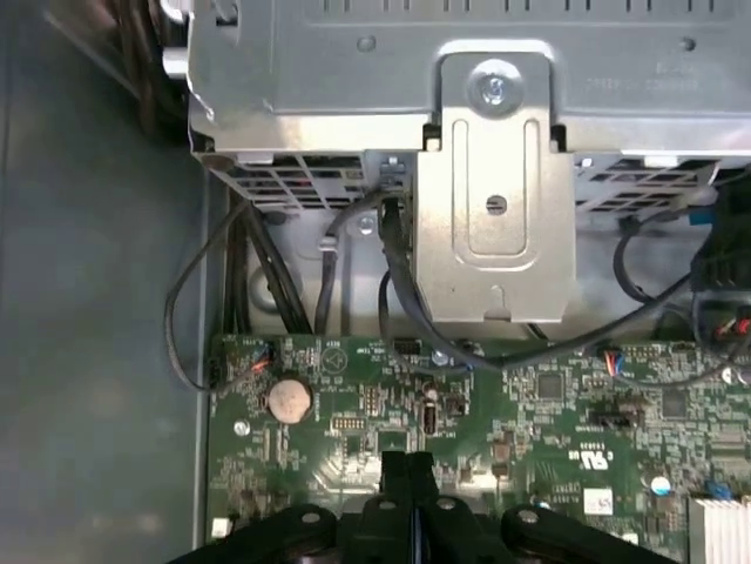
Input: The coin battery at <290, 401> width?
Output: roughly 2.1 cm
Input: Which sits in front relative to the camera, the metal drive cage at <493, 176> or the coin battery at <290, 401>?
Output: the metal drive cage
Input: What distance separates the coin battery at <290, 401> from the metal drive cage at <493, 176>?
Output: roughly 13.6 cm
